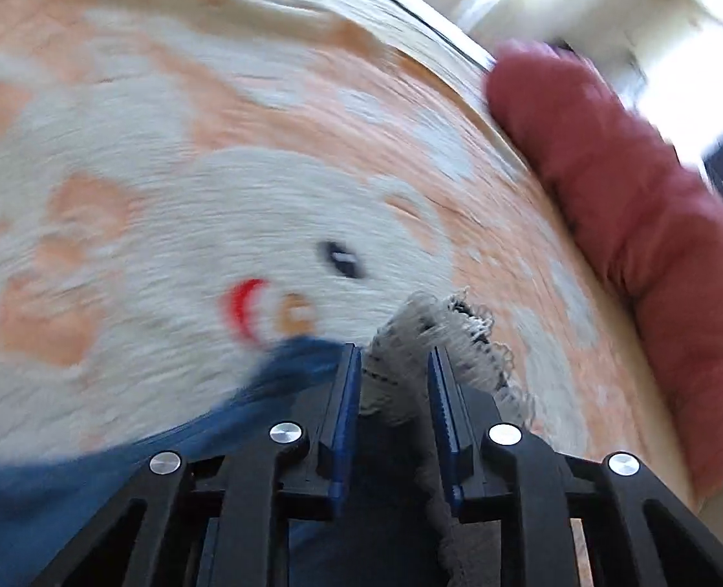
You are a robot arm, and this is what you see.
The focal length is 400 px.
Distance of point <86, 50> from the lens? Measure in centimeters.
19.3 centimetres.
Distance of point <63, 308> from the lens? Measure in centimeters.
13.4 centimetres.
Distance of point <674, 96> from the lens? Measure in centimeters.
189.3 centimetres.
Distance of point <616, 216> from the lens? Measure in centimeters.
58.5 centimetres.
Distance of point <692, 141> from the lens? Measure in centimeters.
177.8 centimetres.
